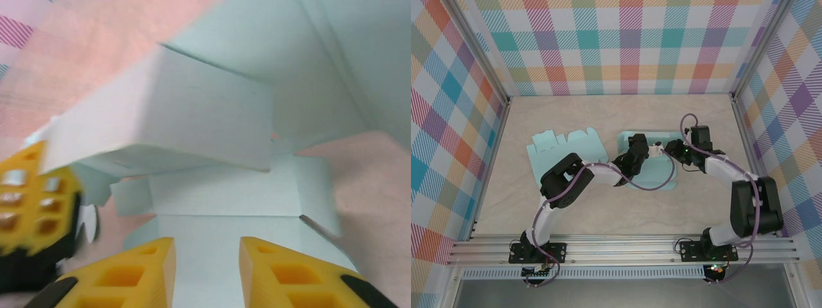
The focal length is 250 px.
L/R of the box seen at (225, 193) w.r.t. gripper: right
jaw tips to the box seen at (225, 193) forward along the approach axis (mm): 96
